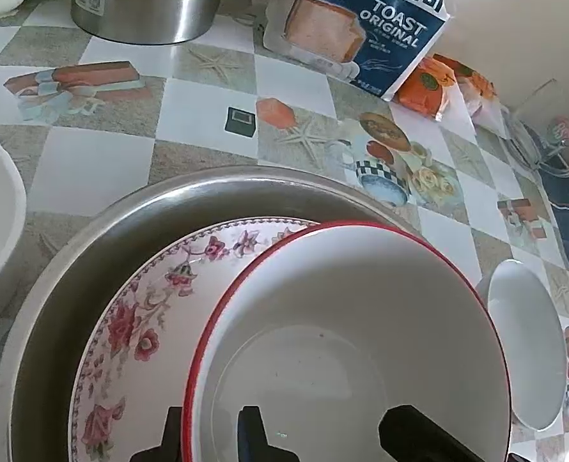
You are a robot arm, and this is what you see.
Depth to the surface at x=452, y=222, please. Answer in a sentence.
By my estimate, the surface at x=452, y=222 is 12.3 in from the camera.
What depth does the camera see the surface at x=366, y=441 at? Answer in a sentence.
The distance from the camera to the surface at x=366, y=441 is 5.6 in.
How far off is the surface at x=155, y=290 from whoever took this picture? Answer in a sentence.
The estimated depth of the surface at x=155, y=290 from the camera is 5.3 in.
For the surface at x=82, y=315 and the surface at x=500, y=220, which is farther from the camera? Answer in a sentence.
In terms of distance to the camera, between the surface at x=82, y=315 and the surface at x=500, y=220 the larger belongs to the surface at x=500, y=220.
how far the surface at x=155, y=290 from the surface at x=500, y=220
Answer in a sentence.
The surface at x=500, y=220 lies at a distance from the surface at x=155, y=290 of about 13.6 in.
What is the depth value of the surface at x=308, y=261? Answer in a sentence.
In camera coordinates, the surface at x=308, y=261 has a depth of 4.9 in.
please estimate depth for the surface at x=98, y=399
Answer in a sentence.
The camera sees the surface at x=98, y=399 at a depth of 4.3 in.
